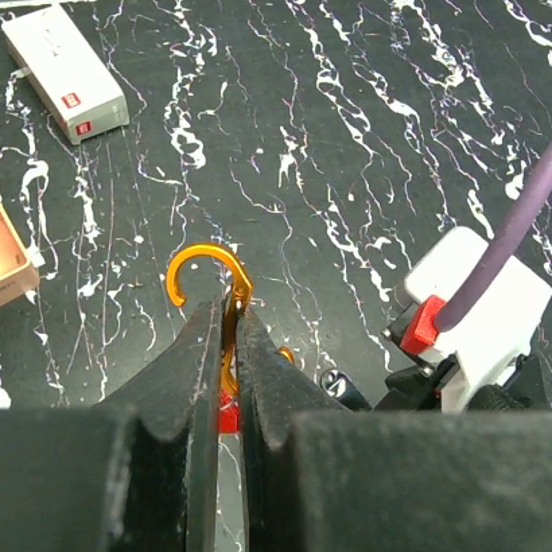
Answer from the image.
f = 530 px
For a two-finger grasp, how wide is the small white box, in mm? A rough figure will do.
57

Work out how long the small white box is. (Unit: mm) A rough figure will do.
118

Give me the depth of the small white box. (Unit: mm) A rough figure will do.
422

